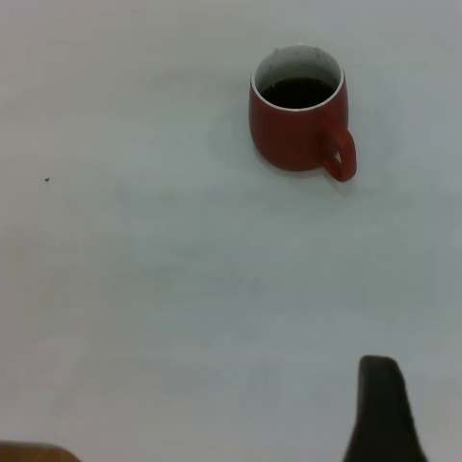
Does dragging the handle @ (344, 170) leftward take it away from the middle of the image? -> no
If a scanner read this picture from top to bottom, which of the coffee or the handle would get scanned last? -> the handle
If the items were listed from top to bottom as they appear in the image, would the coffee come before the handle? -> yes
